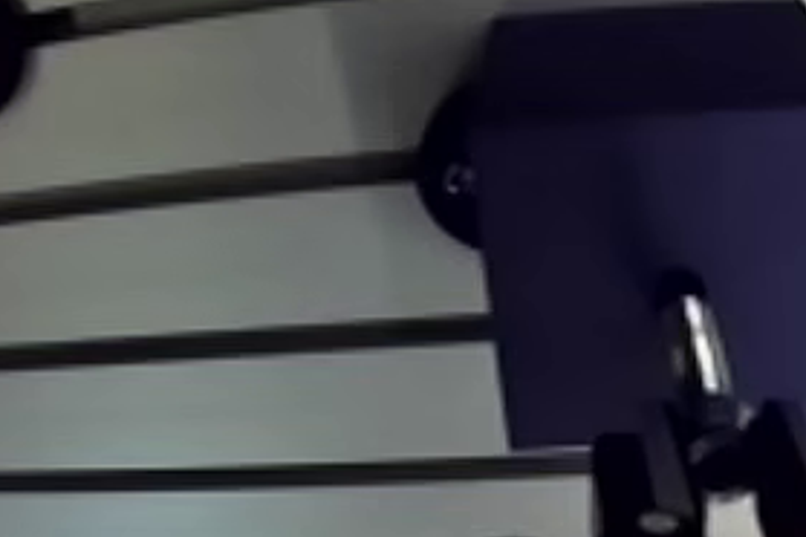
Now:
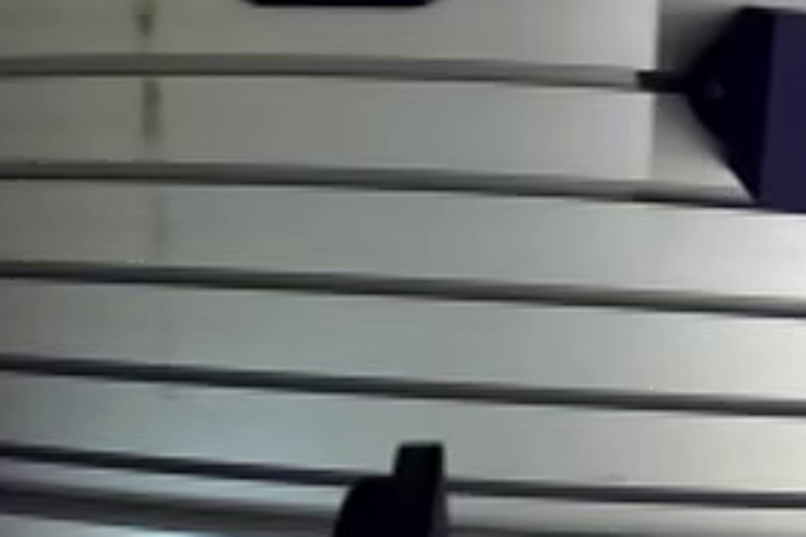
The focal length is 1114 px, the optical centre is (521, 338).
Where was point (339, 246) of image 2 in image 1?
[15, 439]
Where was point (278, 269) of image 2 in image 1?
out of view
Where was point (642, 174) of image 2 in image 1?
[381, 309]
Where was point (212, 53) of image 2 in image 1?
out of view
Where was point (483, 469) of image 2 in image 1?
out of view
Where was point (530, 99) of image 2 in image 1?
[185, 225]
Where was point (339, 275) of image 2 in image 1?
[32, 468]
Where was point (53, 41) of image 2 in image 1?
out of view
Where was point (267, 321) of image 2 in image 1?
out of view
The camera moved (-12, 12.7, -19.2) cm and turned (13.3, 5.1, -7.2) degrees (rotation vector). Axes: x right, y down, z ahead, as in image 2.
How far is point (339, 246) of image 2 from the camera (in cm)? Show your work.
In image 1: (15, 439)
Lens distortion: too large to triangulate
Depth by eye: about 50.0 cm
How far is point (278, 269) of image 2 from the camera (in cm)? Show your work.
In image 1: out of view, so can't triangulate
Depth by eye: about 50.4 cm
